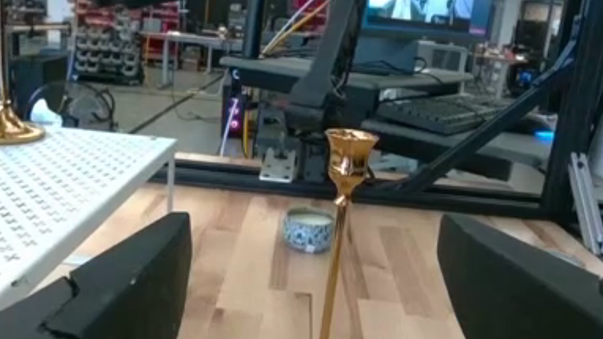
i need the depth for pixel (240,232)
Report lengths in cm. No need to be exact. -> 62
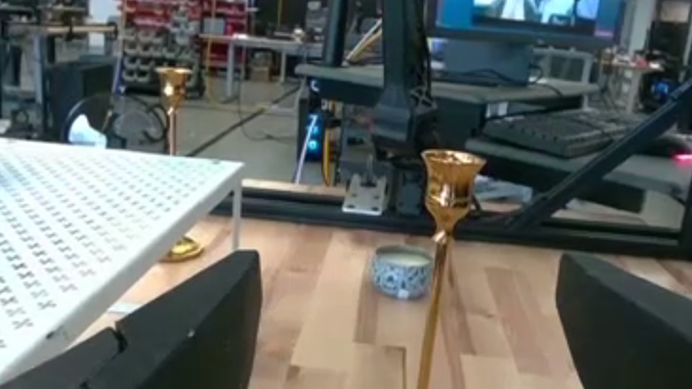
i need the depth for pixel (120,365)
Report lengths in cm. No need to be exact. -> 7
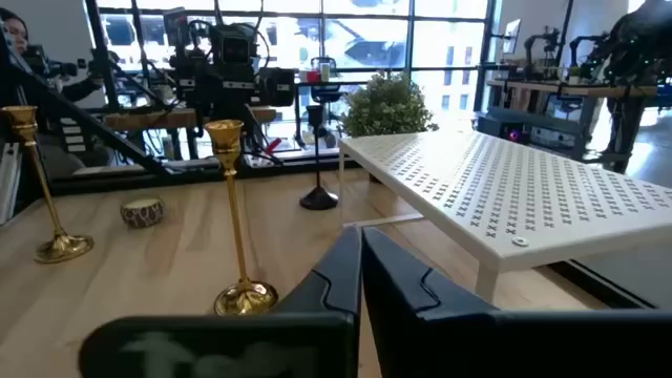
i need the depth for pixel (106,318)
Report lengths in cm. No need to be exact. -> 33
